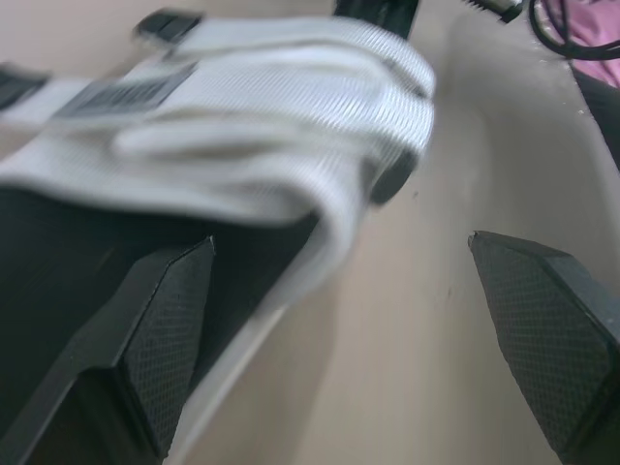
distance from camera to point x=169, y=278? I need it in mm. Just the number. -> 72
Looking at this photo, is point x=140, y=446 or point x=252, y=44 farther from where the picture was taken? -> point x=252, y=44
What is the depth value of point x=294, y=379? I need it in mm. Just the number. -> 122
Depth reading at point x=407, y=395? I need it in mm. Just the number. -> 128
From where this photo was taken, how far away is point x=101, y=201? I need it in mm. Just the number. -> 110
